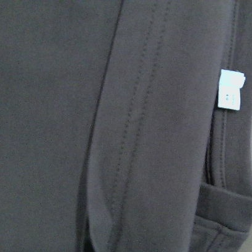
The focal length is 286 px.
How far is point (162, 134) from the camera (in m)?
0.138
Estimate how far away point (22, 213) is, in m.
0.128
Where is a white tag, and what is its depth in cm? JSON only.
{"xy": [231, 90], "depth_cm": 14.1}
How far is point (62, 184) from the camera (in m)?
0.131
